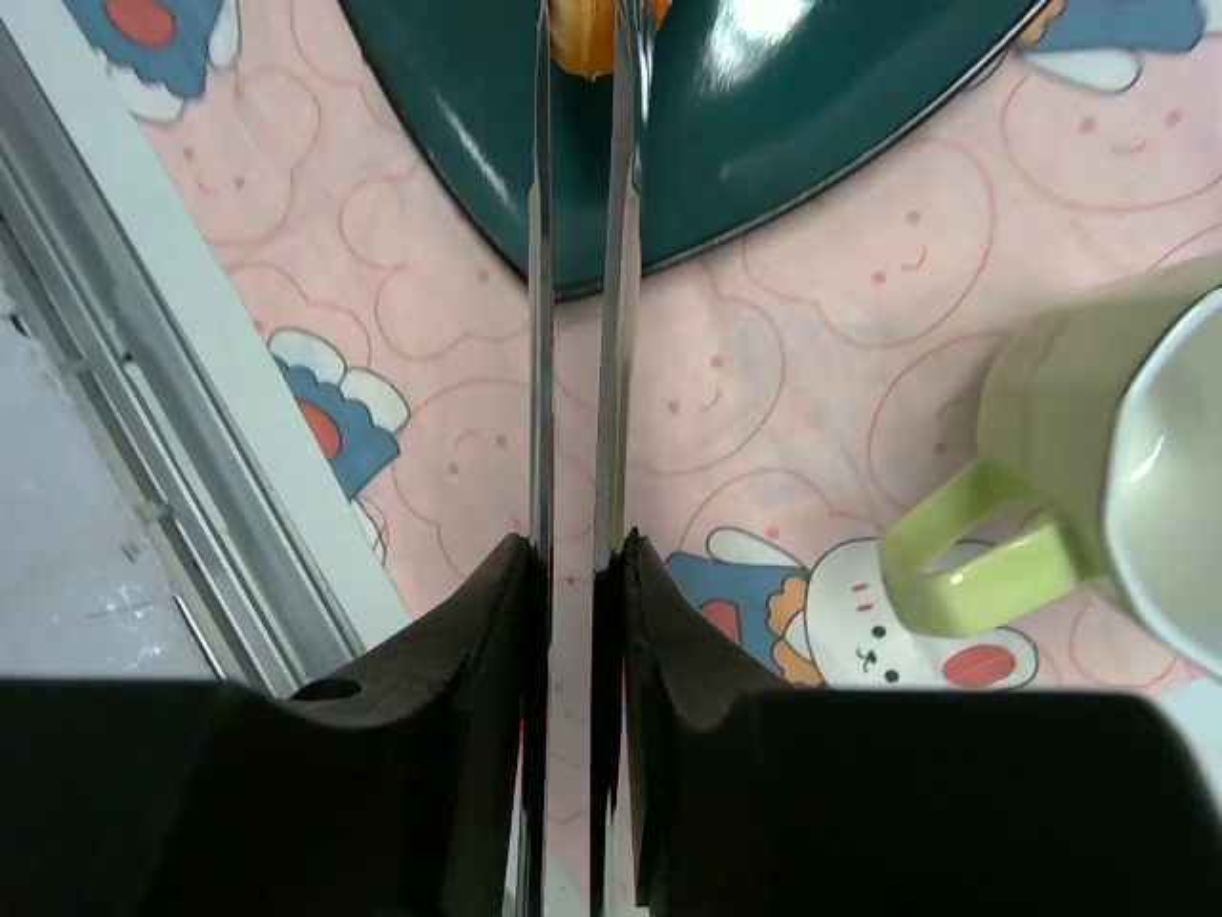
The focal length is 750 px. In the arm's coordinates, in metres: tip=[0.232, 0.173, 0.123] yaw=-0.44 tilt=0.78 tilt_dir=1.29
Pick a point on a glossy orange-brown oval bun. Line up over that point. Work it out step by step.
Glossy orange-brown oval bun: pixel (587, 52)
Spot straight below the gripper: (642, 479)
Error right in the image ≈ -0.009 m
Error up in the image ≈ 0.118 m
Image right, in the arm's axes = (cos(yaw), sin(yaw)) = (cos(-0.44), sin(-0.44)) = (0.905, -0.426)
Image up, in the arm's axes = (-sin(yaw), cos(yaw)) = (0.426, 0.905)
Move = error right × image right + error up × image up = -0.009 × (0.905, -0.426) + 0.118 × (0.426, 0.905) = (0.042, 0.111) m
Target = tip + move = (0.232, 0.173) + (0.042, 0.111) = (0.274, 0.284) m
Length of the move = √(0.042² + 0.111²) = 0.119 m
Already lined up (within 0.02 m)? 0.119 ≥ 0.02, so no
